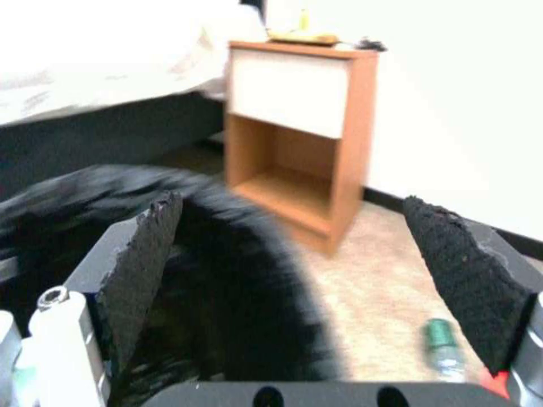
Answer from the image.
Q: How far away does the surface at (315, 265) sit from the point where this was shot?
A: ~80.1 cm
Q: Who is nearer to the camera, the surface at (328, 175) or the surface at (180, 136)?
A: The surface at (180, 136)
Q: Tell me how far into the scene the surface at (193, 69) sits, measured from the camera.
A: ~74.7 cm
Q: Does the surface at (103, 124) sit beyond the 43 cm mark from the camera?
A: Yes
